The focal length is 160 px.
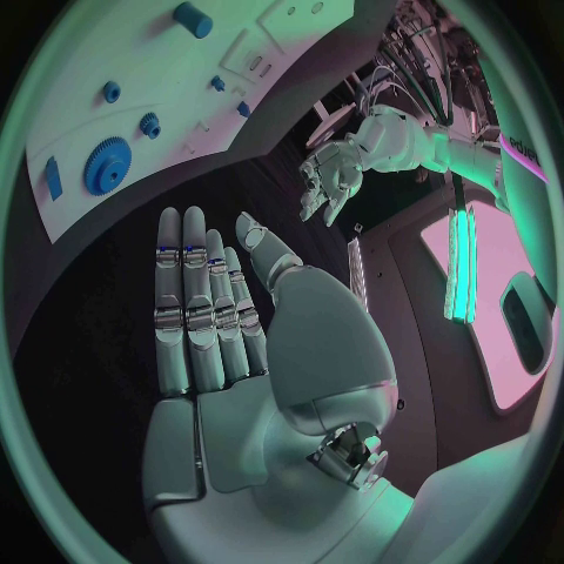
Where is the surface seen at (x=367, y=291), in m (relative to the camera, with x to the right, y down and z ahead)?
(1.168, 0.106, 1.871)

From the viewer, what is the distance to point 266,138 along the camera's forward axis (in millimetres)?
500

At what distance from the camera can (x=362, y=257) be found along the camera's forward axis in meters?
2.325

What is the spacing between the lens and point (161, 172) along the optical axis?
218mm

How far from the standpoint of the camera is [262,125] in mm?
386

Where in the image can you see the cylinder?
(193, 18)

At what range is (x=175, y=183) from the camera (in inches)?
11.28

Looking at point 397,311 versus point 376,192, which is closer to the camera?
point 397,311

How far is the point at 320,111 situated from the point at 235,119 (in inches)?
59.21

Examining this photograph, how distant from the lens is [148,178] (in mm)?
196

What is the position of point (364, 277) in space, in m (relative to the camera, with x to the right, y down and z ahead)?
(1.235, -0.044, 2.043)

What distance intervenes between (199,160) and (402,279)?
2.125 metres

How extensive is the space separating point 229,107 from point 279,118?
0.933 feet

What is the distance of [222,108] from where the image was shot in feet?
0.660

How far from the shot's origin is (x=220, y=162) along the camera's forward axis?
15.68 inches

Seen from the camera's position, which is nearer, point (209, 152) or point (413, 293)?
point (209, 152)

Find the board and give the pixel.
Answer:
(294, 22)

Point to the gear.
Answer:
(106, 166)

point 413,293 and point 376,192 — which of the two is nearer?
point 413,293

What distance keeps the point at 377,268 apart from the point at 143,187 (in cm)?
240.2
